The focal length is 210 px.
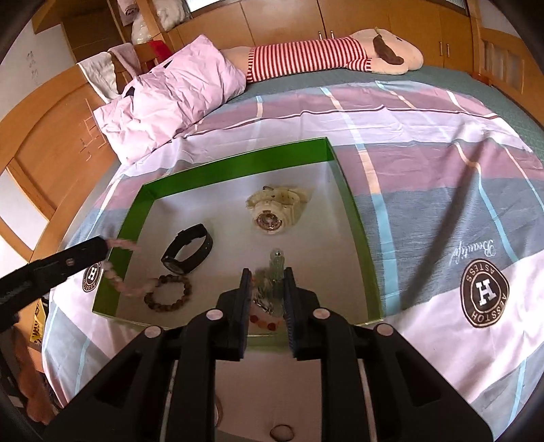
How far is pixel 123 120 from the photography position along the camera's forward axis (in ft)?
1.708

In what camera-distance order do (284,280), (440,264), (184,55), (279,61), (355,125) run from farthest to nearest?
(279,61), (184,55), (355,125), (440,264), (284,280)

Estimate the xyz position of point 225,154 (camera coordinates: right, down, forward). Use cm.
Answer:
(-8.8, -13.7, 41.0)

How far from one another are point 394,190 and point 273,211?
168 mm

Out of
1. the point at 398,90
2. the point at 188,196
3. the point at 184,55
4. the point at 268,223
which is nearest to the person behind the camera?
the point at 268,223

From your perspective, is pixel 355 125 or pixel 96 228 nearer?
pixel 355 125

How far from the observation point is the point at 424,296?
0.476 feet

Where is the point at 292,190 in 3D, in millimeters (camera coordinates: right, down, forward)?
(31, -40, 266)

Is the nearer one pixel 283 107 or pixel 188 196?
pixel 188 196

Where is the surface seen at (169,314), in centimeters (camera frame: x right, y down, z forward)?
(-12.1, 11.3, 21.6)

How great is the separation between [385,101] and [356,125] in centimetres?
18.4

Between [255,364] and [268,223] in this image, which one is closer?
[255,364]

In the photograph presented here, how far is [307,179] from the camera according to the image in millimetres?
276

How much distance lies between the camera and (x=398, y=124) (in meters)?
0.338

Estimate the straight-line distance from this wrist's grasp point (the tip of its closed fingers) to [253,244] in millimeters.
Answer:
124

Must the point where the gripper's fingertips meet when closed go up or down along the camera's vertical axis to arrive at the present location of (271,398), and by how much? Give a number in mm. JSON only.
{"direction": "down", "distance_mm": 122}

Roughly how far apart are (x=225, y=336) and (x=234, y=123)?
53.9 cm

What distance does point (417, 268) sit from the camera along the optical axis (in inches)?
6.93

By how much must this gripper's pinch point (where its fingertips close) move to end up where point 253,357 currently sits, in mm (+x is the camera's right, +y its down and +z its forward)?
(-15, 92, 39)

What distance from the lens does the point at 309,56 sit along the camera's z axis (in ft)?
2.239

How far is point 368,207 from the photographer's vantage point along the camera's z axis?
0.239m

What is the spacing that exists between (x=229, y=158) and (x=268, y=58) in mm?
779

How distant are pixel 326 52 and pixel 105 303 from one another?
105.0 centimetres

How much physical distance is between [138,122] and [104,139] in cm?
17.4

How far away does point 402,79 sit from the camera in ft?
1.749

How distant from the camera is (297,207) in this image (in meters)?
0.244

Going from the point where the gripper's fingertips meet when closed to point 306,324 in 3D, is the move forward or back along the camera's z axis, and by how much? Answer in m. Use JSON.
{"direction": "back", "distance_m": 0.056}
